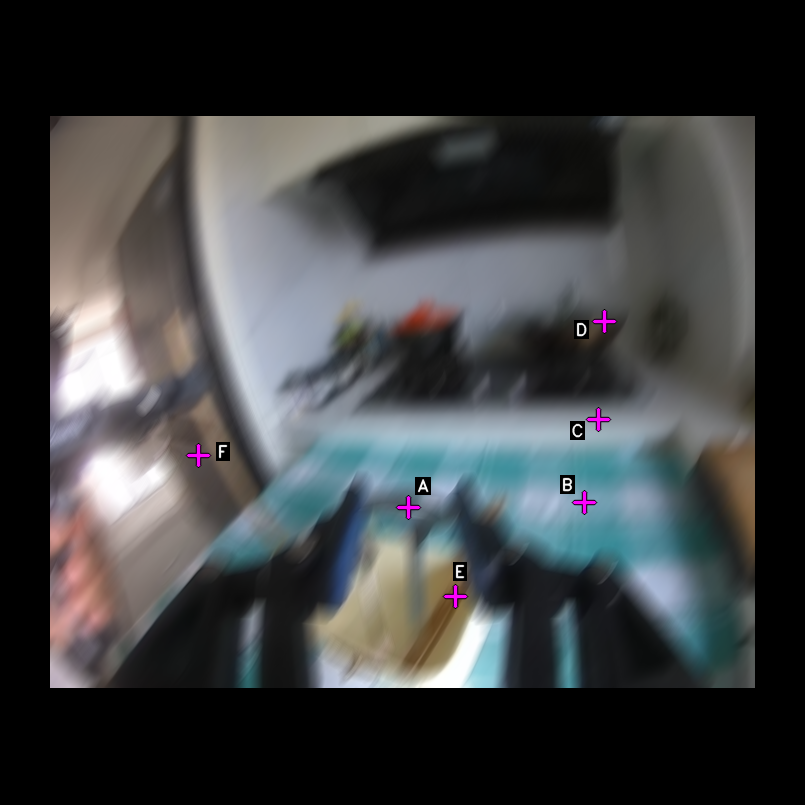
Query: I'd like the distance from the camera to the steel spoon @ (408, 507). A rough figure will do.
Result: 11 centimetres.
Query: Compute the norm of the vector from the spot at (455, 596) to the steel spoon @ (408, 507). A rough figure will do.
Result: 19 centimetres.
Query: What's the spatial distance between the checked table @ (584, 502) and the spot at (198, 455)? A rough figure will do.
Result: 138 centimetres.
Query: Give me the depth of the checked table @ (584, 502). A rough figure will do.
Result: 41 centimetres.
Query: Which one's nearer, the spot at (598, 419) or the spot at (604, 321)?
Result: The spot at (598, 419).
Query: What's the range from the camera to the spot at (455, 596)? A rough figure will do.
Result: 23 centimetres.
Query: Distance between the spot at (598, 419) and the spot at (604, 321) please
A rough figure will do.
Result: 27 centimetres.
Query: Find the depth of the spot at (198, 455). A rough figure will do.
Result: 109 centimetres.
